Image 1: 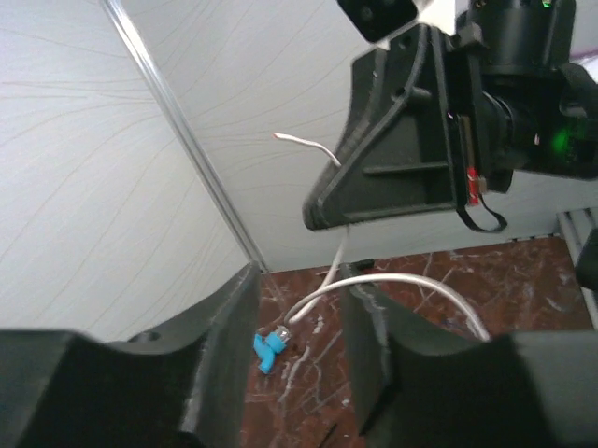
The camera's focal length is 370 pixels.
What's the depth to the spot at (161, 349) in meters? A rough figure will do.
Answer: 0.06 m.
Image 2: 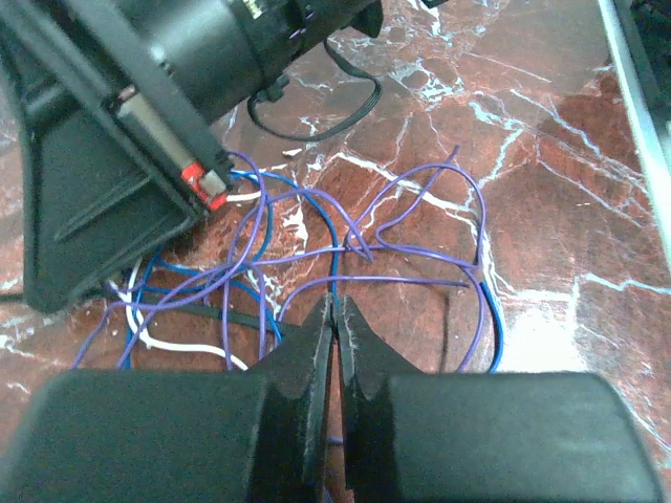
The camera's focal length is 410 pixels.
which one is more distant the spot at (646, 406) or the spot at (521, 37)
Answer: The spot at (521, 37).
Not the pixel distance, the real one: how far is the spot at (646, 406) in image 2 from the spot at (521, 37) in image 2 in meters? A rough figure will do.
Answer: 0.25 m.
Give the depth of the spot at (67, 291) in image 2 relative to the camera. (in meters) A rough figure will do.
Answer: 0.17 m.
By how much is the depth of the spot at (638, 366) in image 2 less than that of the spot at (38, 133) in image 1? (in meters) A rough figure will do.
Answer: 0.46 m.
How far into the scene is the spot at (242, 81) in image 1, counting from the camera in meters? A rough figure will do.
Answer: 0.78 m.
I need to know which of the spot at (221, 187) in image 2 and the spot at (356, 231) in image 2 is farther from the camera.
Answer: The spot at (356, 231) in image 2.
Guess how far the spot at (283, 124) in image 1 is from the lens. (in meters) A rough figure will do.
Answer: 0.80 m.
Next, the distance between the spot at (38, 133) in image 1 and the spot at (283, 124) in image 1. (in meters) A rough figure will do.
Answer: 0.45 m.
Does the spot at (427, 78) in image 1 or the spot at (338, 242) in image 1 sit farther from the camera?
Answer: The spot at (338, 242) in image 1.
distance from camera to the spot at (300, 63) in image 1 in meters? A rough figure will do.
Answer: 0.71 m.
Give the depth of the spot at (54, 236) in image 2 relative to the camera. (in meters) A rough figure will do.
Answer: 0.16 m.
